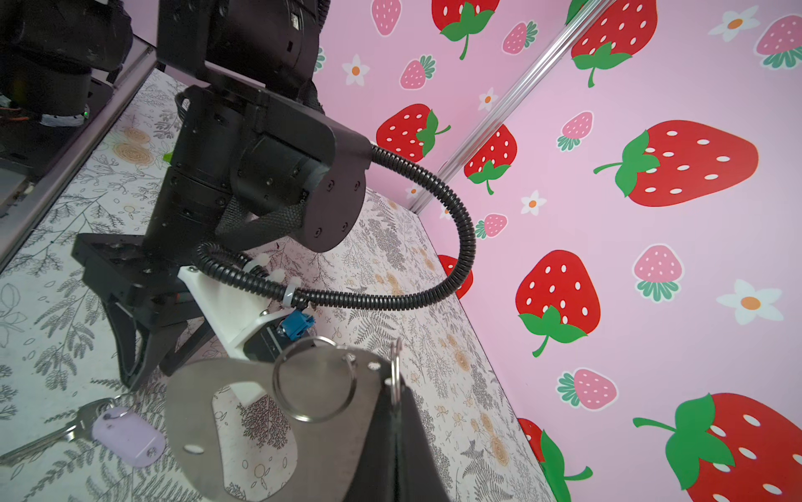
**Question:** how long the lilac key is in centimeters? Leave out the unit.
**Answer:** 4.9

**Question:** camera to the lilac key distance pls
Report lengths in centimeters. Leave out the unit.
**Answer:** 20.2

